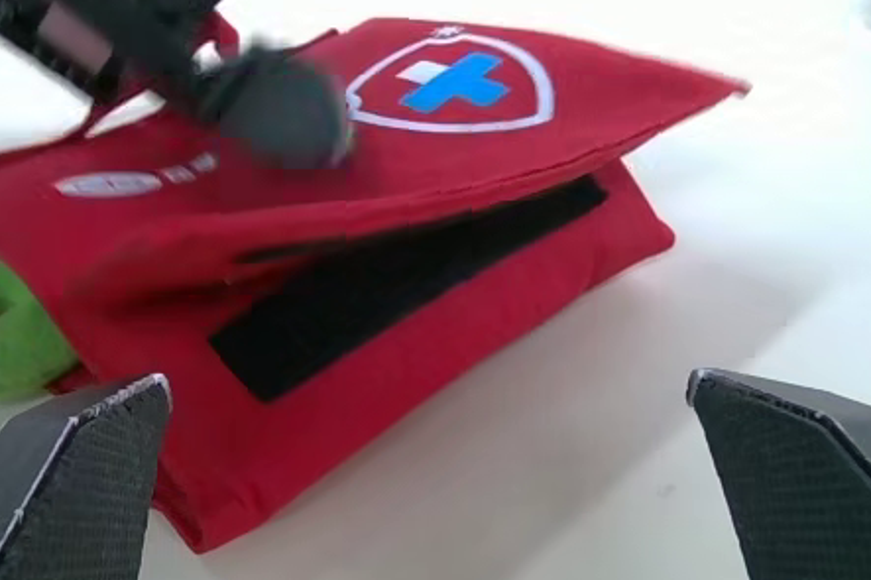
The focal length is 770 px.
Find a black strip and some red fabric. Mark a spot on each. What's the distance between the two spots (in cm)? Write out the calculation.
Black strip: pixel (348, 297), depth ~ 19.8 cm
Red fabric: pixel (160, 293), depth ~ 18.3 cm
Offset across the image ~ 4.5 cm
Depth offset = 19.8 - 18.3 = 1.5 cm
Distance = sqrt(offset across the image**2 + depth offset**2) = sqrt(4.5**2 + 1.5**2) = 4.7 cm
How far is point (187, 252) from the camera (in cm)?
16.7
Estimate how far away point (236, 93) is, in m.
0.207
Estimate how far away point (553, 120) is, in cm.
21.0
